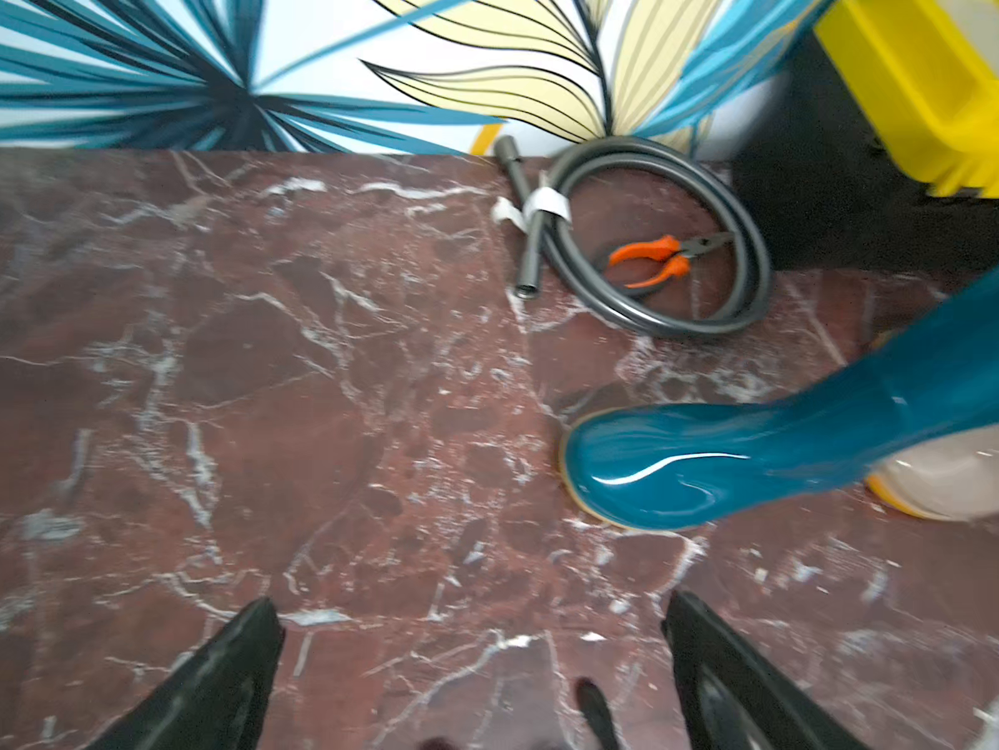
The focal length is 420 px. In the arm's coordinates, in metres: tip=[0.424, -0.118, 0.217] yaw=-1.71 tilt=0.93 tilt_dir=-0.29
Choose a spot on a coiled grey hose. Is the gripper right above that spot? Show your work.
Coiled grey hose: at (652, 260)
Where the gripper would land: (411, 594)
Gap right in the image ~ 0.218 m
Gap up in the image ~ 0.272 m
Image right, in the arm's axes = (cos(yaw), sin(yaw)) = (cos(-1.71), sin(-1.71)) = (-0.139, -0.990)
Image up, in the arm's axes = (-sin(yaw), cos(yaw)) = (0.990, -0.139)
Move = gap right * image right + gap up * image up = 0.218 * (-0.139, -0.990) + 0.272 * (0.990, -0.139) = (0.239, -0.254) m
Target = tip + move = (0.424, -0.118) + (0.239, -0.254) = (0.663, -0.372) m
Distance to move = sqrt(0.239**2 + (-0.254)**2) = 0.349 m
Lined up (within 0.02 m)? 0.349 >= 0.02, so no
